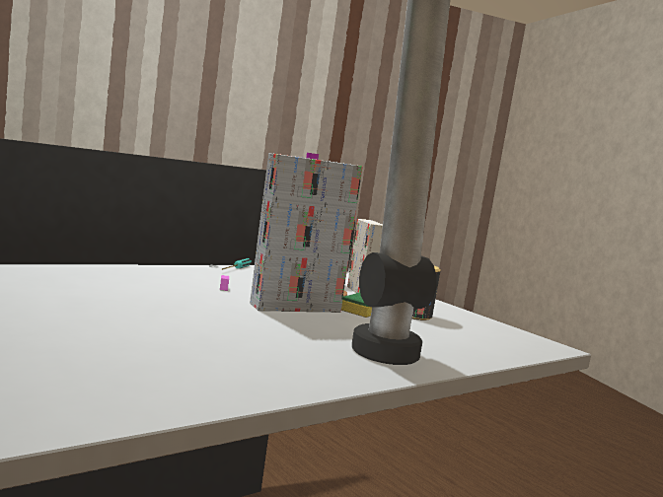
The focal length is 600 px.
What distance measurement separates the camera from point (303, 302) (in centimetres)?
117.9

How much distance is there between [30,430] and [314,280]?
0.662 meters

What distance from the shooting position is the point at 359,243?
1.428 meters

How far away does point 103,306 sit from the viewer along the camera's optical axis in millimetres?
1024

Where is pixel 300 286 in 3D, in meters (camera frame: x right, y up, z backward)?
(-0.060, -0.074, -1.169)

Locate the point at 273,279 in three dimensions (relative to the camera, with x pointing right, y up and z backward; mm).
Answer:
(-110, -59, -1142)

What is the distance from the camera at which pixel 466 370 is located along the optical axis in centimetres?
97.1

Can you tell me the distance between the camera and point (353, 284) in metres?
1.440

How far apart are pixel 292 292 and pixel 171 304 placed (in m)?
0.230

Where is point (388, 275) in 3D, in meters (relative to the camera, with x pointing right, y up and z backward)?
(0.087, -0.042, -0.923)

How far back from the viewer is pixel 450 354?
1044mm

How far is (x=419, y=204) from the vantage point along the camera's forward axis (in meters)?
0.944

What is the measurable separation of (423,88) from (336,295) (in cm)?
46.1

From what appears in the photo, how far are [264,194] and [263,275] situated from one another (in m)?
0.155

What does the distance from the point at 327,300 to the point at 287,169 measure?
0.276 metres

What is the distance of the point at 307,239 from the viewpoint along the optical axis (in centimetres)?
115.6

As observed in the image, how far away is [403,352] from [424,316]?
12.69 inches

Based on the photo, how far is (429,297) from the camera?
961mm

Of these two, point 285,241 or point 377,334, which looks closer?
point 377,334
